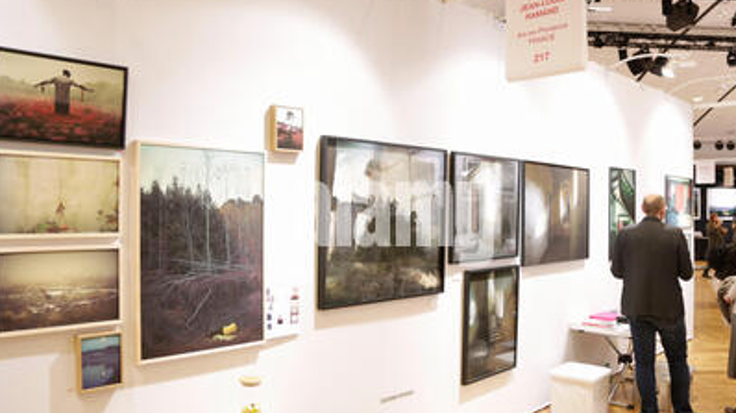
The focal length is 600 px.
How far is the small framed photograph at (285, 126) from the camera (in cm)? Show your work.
Endpoints: (285, 106), (285, 152)
Actual span: about 22.7 cm
Span in pixels = 152 - 106 = 46 px
Depth = focal length * actual span / span in pixels = 600 * 22.7 / 46 = 296.1 cm
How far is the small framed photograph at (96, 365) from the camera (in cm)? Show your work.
Endpoints: (98, 332), (98, 390)
Actual span: about 21.7 cm
Span in pixels = 390 - 332 = 58 px
Depth = focal length * actual span / span in pixels = 600 * 21.7 / 58 = 224.5 cm
